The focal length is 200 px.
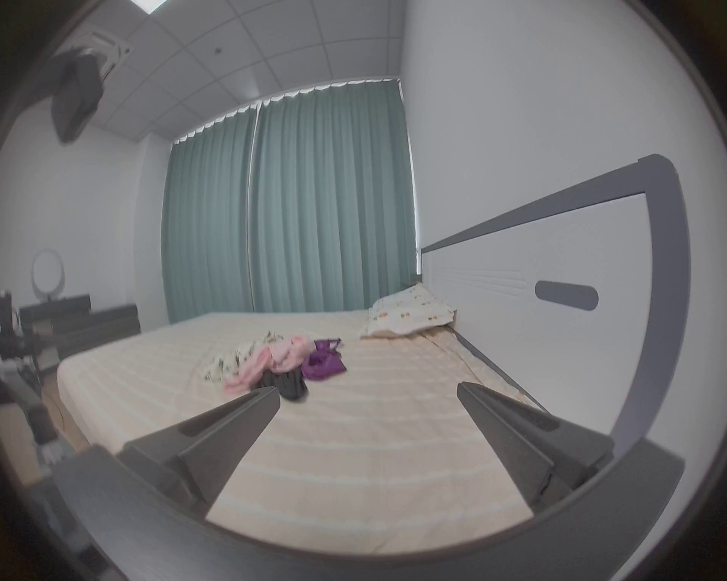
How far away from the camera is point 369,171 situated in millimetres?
1715

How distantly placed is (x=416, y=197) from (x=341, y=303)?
1.22 m

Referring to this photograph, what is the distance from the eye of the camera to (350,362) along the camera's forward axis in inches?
26.16

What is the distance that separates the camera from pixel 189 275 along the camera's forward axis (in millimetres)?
2013

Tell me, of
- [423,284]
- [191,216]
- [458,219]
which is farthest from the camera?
[191,216]

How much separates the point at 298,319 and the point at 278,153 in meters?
1.77

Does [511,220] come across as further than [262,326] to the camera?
No

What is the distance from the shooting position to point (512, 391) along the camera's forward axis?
38.1cm

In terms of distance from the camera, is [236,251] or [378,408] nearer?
[378,408]

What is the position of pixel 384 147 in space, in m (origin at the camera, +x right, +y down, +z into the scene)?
(0.215, -1.415, 1.662)

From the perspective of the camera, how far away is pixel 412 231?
1.75m

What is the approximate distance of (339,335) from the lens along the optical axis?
958 millimetres

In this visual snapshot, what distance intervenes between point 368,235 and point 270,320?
1137mm

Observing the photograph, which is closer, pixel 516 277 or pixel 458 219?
pixel 516 277

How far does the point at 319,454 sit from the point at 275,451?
88 millimetres

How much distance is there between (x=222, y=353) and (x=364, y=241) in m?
1.46

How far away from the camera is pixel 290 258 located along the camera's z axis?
6.150ft

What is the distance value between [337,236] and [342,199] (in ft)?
1.19

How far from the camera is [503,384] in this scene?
1.367ft

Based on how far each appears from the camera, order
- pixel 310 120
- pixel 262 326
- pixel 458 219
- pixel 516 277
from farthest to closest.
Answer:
pixel 310 120
pixel 262 326
pixel 458 219
pixel 516 277

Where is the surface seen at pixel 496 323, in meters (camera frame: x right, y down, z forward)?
(0.384, 0.094, 0.495)

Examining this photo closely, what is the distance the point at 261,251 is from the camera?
188.2 cm

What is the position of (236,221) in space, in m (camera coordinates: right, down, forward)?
(-1.401, -0.767, 1.864)
